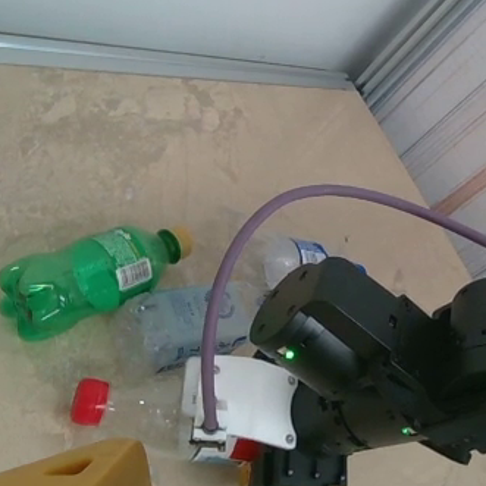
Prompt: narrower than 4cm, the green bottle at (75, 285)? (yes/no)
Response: No.

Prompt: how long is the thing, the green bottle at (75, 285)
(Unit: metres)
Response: ~0.157m.

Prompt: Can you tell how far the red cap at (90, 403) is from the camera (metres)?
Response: ~0.394m.

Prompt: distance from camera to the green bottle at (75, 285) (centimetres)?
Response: ~41.3cm.

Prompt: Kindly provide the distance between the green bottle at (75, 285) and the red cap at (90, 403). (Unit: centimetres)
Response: ~8.4cm.

